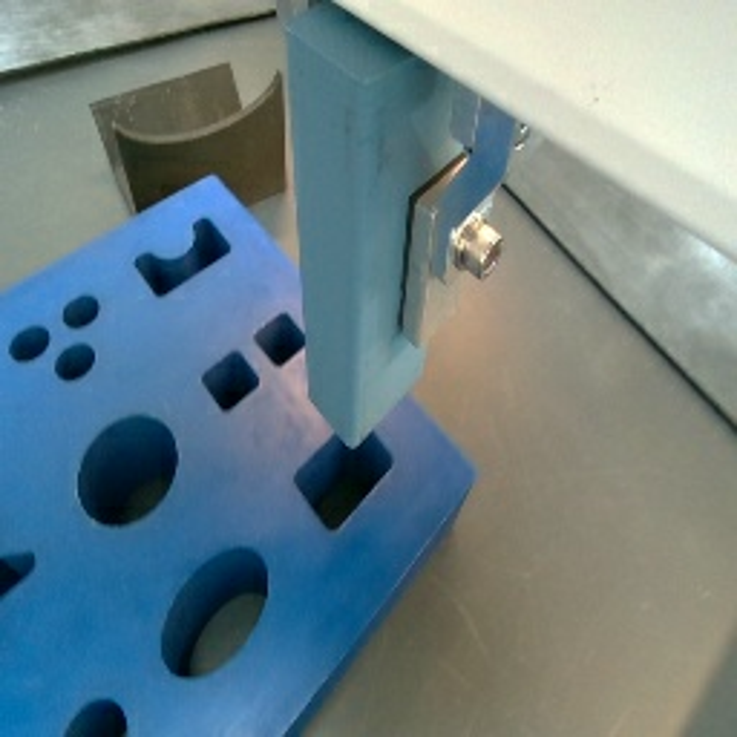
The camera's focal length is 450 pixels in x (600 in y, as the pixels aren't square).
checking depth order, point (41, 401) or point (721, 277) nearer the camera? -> point (41, 401)
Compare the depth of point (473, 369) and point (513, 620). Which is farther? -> point (473, 369)
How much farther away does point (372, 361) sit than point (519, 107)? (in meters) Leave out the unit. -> 0.069
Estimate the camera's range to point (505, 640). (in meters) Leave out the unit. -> 0.233
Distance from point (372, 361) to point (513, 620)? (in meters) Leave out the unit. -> 0.160
